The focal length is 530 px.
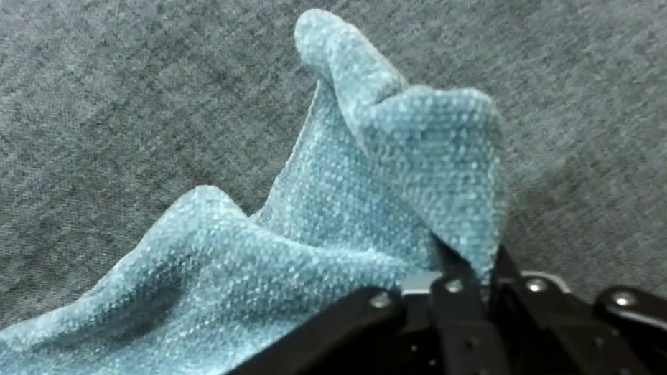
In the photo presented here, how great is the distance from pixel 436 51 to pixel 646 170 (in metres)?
0.147

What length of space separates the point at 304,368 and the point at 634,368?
0.058m

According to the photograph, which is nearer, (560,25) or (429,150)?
(429,150)

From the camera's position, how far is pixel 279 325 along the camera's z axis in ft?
0.555

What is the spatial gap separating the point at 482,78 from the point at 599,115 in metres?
0.074

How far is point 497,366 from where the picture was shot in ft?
0.290

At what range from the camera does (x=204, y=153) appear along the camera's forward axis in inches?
11.85

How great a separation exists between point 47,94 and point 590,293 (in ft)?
1.098

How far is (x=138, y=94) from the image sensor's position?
11.68 inches

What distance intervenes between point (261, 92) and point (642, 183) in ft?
0.769

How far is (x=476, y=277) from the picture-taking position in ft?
0.448

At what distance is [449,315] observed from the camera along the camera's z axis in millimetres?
111

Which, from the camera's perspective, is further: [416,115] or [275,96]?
[275,96]

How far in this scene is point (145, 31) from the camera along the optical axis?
297 millimetres

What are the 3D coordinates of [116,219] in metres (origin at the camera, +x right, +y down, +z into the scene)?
(-0.120, 0.018, 0.302)

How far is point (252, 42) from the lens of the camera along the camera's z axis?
0.304 meters

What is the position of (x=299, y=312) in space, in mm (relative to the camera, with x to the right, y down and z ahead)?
(-11, 40, 166)

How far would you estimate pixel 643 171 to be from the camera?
308 mm

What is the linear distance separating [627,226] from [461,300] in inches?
9.62

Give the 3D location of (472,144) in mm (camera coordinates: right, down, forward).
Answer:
(38, -12, 142)

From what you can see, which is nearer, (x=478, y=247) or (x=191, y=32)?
(x=478, y=247)
